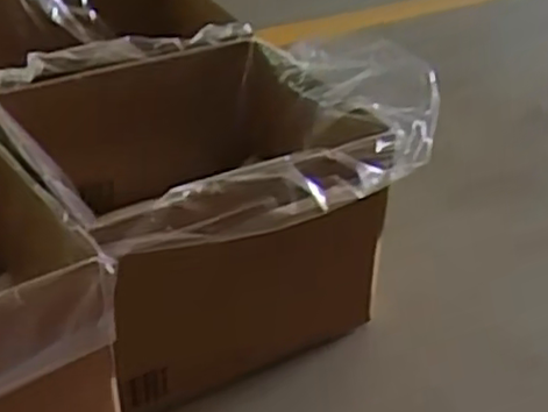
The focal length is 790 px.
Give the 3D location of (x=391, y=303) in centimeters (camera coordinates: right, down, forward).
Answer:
(17.0, 14.0, 113.8)

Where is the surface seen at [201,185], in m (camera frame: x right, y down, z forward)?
(-0.076, -0.022, 0.838)

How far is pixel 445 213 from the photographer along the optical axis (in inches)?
50.93

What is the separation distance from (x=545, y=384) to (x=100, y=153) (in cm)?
67.6

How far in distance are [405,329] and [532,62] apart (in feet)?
2.506

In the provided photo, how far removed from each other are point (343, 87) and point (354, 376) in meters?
0.376

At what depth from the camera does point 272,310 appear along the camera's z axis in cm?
96.6

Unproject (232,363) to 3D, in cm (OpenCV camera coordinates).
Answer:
(-5.2, 19.6, 98.1)

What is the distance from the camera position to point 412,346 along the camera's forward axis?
3.543 feet

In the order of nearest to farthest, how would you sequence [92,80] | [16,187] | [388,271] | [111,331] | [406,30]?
[111,331] < [16,187] < [92,80] < [388,271] < [406,30]

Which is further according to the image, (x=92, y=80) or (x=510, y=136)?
(x=510, y=136)

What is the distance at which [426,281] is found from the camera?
1.170 meters

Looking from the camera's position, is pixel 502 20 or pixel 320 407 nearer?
pixel 320 407

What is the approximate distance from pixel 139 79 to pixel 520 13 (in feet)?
3.435

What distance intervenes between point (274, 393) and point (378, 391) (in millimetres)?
142

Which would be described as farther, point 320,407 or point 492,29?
point 492,29

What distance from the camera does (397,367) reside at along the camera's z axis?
1.052m

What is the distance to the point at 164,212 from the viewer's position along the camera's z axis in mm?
811

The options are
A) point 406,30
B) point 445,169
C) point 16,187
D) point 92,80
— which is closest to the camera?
point 16,187

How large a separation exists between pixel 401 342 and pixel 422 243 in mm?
210

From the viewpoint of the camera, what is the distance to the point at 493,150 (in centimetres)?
141.4

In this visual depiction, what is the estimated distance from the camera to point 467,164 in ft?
4.548

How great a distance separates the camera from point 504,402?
103.7 centimetres
